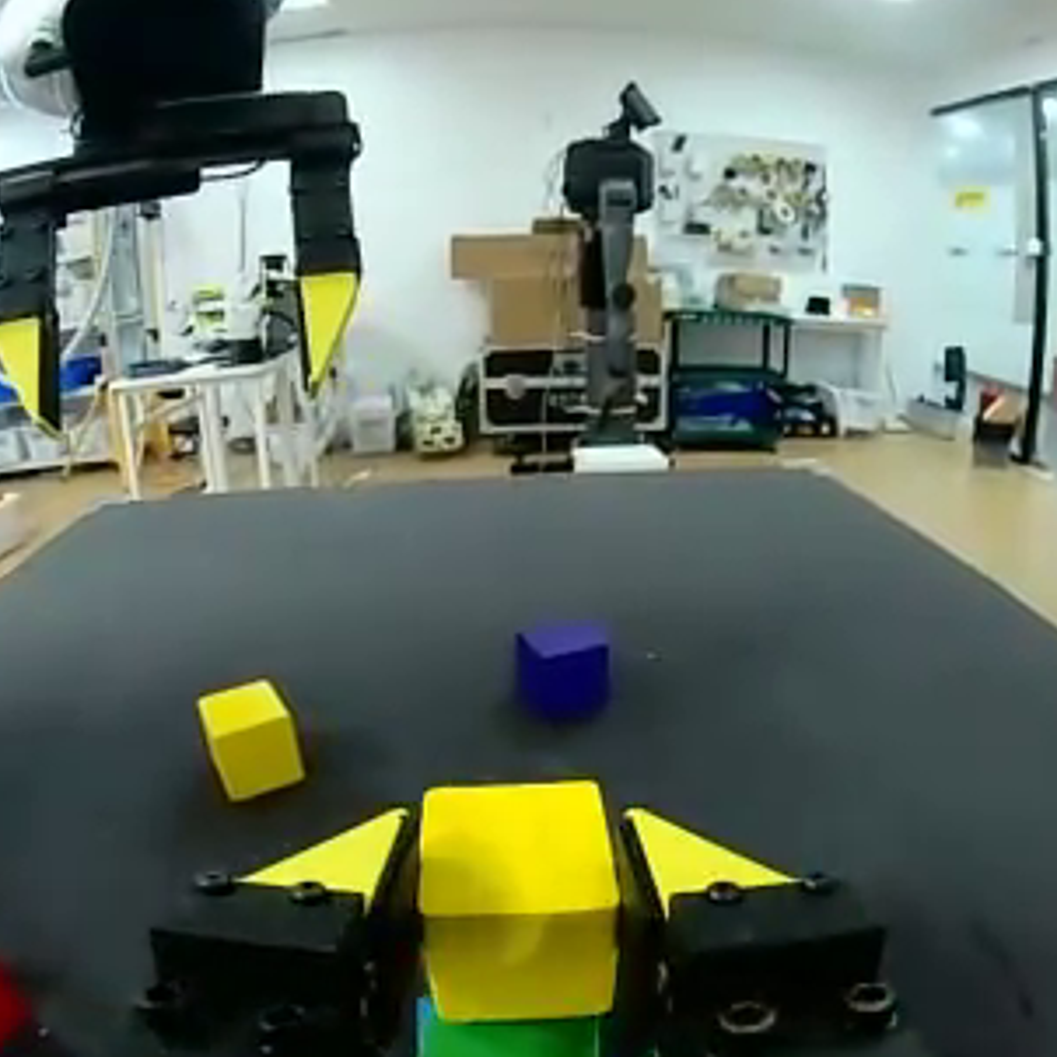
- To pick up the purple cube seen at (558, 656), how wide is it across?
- Approximately 3.6 cm.
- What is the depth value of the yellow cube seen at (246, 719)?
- Approximately 24.9 cm.
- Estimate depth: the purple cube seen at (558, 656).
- Approximately 29.4 cm.
